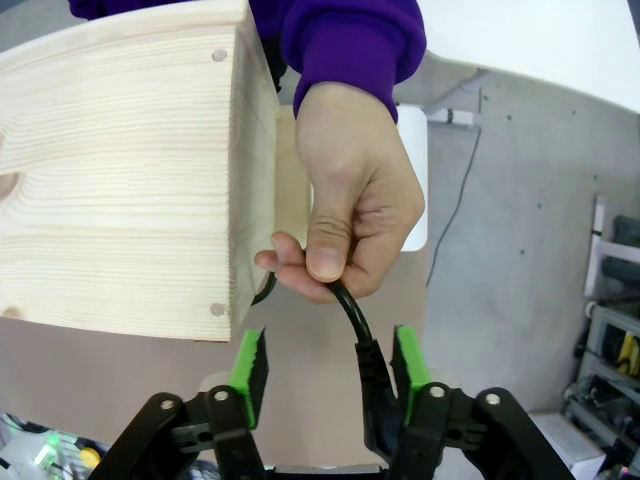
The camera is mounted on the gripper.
Given the point at (213,236) and the point at (268,132), the farther one from the lens is the point at (268,132).
The depth at the point at (477,149) is 141.9 centimeters.
The distance between the lens and the point at (130,202) is 18.4 centimeters.
Straight-line distance, the point at (130,202) to the point at (213,236): 5.3 centimeters.
Ranking the point at (290,225) and the point at (598,355) by depth, the farther comes out as the point at (598,355).
Relative to the camera, the point at (76,64) sits at a depth of 16.8 centimeters.
